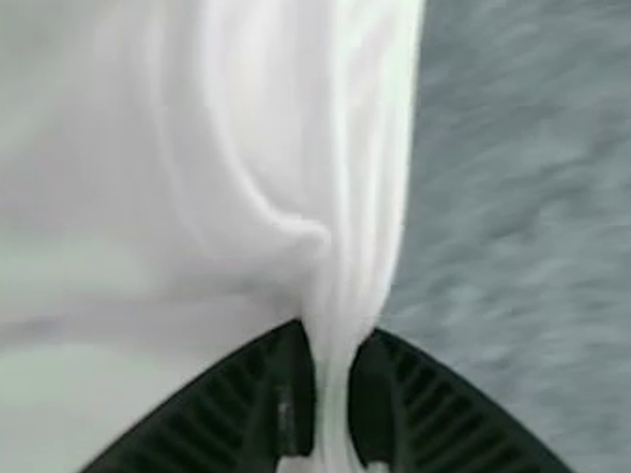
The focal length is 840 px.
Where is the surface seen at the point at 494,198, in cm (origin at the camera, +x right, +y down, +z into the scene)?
(3.8, -0.8, 18.0)

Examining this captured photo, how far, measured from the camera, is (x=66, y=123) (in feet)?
0.494

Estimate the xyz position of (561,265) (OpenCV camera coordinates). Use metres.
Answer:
(0.052, 0.006, 0.177)

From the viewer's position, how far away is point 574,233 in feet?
0.581

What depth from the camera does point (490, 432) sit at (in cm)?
10.1

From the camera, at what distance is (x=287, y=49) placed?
15.0 cm

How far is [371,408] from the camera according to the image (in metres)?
0.116

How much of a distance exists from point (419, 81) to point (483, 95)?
1.4cm

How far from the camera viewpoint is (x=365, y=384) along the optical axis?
0.387 feet

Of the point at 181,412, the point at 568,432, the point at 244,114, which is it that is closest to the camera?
the point at 181,412

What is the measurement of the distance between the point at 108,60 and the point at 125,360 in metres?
0.052

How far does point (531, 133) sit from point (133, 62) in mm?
84

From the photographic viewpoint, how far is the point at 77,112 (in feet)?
0.493

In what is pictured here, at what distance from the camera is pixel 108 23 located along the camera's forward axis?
151 millimetres

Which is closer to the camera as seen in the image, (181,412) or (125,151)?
(181,412)

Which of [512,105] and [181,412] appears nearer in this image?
[181,412]

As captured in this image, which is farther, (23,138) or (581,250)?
(581,250)

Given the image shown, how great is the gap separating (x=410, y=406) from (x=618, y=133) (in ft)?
0.324

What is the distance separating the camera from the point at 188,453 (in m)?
0.098

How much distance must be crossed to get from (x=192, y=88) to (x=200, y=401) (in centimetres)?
6.0

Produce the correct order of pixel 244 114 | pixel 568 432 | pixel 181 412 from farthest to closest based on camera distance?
pixel 568 432
pixel 244 114
pixel 181 412

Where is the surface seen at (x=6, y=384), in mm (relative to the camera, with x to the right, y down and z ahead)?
(-52, 25, 153)
